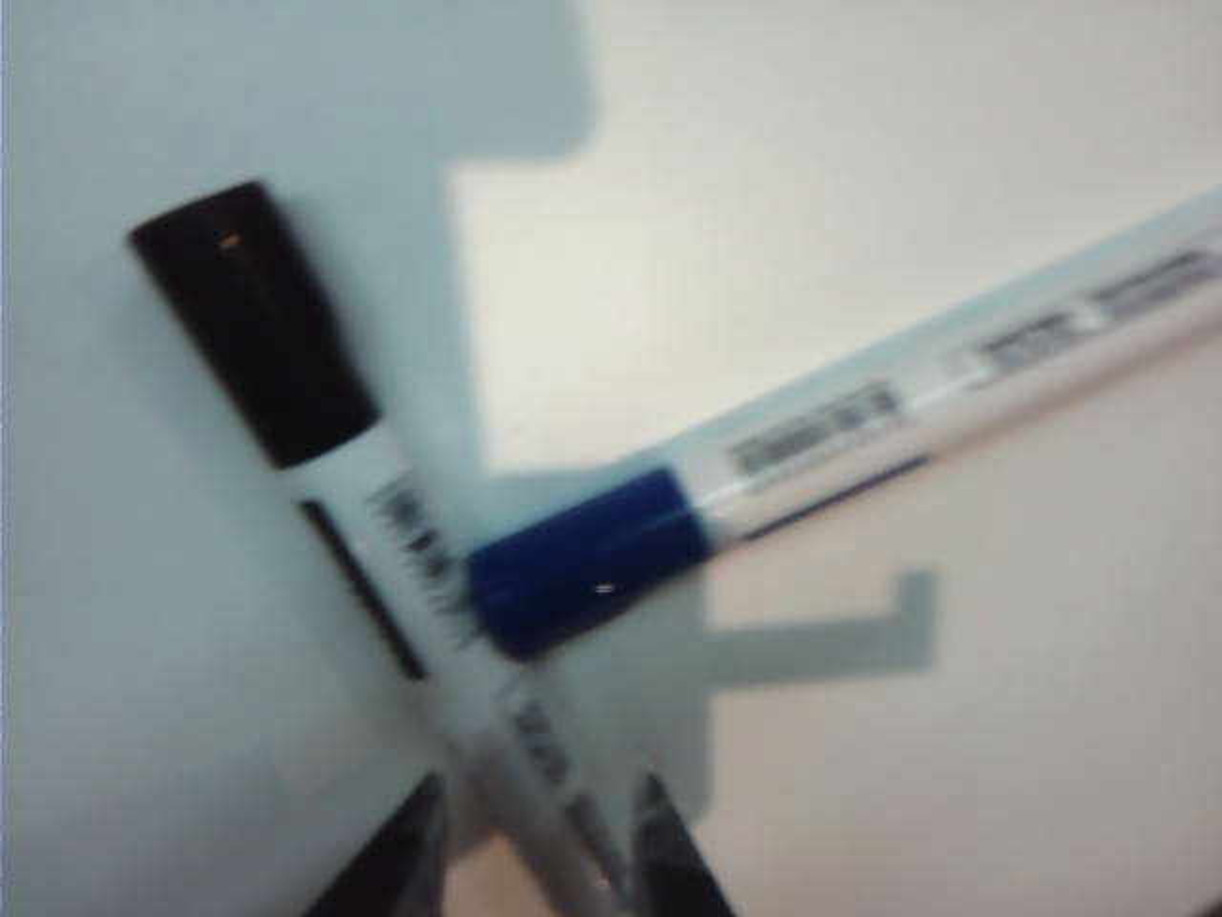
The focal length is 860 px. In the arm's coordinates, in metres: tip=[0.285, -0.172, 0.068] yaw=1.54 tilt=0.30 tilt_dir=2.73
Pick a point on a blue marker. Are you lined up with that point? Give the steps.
Blue marker: pixel (863, 421)
Going straight down, the gripper lands at: (539, 694)
Gap right in the image ≈ 0.043 m
Gap up in the image ≈ 0.038 m
Image right, in the arm's axes = (cos(yaw), sin(yaw)) = (cos(1.54), sin(1.54)) = (0.031, 1.000)
Image up, in the arm's axes = (-sin(yaw), cos(yaw)) = (-1.000, 0.031)
Move = gap right · image right + gap up · image up = 0.043 · (0.031, 1.000) + 0.038 · (-1.000, 0.031) = (-0.037, 0.044) m
New position = tip + move = (0.285, -0.172) + (-0.037, 0.044) = (0.248, -0.128) m
Length of the move = √((-0.037)² + 0.044²) = 0.057 m
Lined up (within 0.02 m)? 0.057 ≥ 0.02, so no
